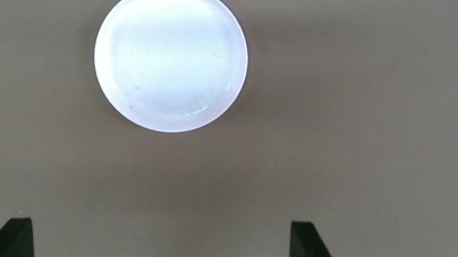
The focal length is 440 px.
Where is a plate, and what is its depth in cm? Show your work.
Location: (170, 56)
Edge pixels: (94, 57), (247, 57)
Span in pixels = 247 - 94 = 153 px
Real span ≈ 18.6 cm
Depth = focal length · real span / span in pixels = 440 · 18.6 / 153 = 53.5 cm
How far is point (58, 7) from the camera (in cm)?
53.4
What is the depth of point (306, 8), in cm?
53.3
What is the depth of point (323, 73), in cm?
55.3
